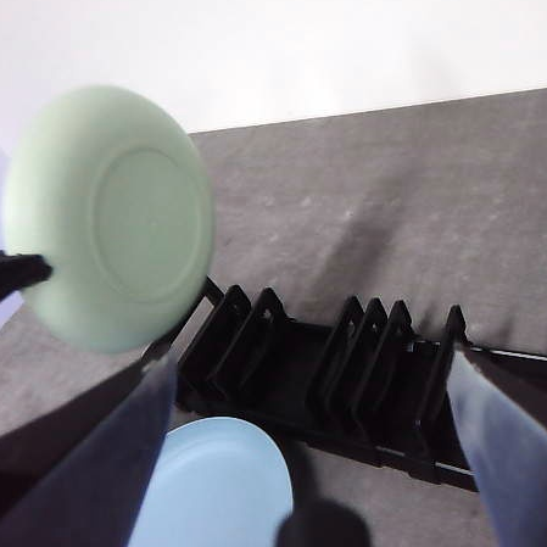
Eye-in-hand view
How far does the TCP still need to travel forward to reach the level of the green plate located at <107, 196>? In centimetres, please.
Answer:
24.2 centimetres
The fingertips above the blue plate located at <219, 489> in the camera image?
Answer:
yes
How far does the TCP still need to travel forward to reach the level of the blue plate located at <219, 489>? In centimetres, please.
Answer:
26.4 centimetres
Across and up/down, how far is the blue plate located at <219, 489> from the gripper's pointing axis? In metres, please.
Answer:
left: 0.083 metres, down: 0.300 metres
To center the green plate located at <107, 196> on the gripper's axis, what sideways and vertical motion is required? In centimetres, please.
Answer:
left: 13.7 centimetres, down: 2.6 centimetres
